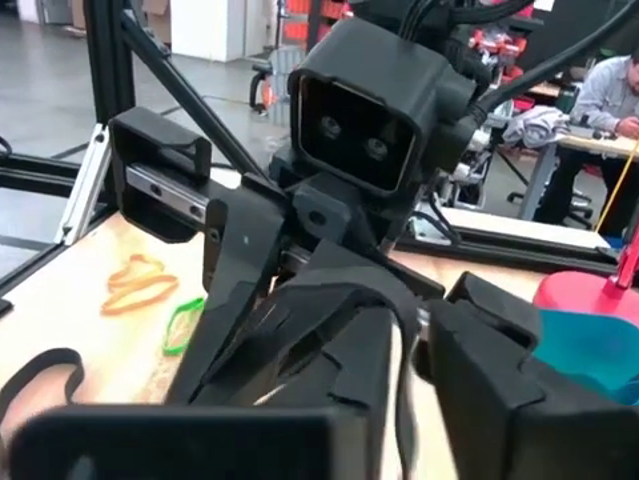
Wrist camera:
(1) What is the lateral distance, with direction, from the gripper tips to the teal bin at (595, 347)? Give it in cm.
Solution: The left/right gap between the gripper fingers and the teal bin at (595, 347) measures 21.0 cm to the right.
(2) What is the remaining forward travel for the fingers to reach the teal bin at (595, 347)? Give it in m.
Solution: In the gripper's forward direction, the gap from the tips to the teal bin at (595, 347) measures 0.255 m.
